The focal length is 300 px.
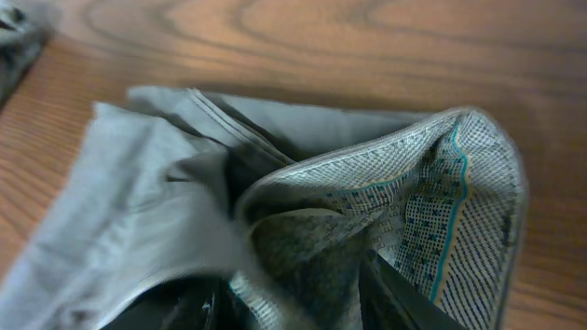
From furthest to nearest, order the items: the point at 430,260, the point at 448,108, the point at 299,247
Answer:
the point at 448,108, the point at 299,247, the point at 430,260

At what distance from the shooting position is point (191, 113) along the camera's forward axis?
0.674 ft

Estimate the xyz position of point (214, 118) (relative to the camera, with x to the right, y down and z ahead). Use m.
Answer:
(-0.052, -0.030, 0.197)

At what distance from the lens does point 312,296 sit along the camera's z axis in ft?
0.51

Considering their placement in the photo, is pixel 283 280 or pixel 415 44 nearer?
pixel 283 280

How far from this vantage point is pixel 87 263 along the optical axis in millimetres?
220

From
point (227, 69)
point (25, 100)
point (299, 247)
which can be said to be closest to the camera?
point (299, 247)

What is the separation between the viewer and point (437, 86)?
0.19m

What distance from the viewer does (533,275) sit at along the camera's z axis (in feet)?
0.50

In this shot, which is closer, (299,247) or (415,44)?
(299,247)

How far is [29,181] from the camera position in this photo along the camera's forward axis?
0.958ft

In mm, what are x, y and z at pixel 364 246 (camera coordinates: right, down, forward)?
(37, 42, 156)

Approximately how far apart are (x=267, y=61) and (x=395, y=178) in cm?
14.8

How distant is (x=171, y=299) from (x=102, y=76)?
30.9 centimetres

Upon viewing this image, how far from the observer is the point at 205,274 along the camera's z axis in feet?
0.25

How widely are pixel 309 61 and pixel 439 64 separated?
89 millimetres

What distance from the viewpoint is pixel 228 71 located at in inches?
9.77

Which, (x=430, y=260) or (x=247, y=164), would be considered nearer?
(x=430, y=260)

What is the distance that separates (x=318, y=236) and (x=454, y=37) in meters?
0.16

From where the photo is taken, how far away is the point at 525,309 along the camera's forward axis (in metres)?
0.15

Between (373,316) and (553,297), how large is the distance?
0.13m

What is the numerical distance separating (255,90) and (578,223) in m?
0.21

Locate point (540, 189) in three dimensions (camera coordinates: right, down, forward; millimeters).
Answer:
(131, 13, 160)
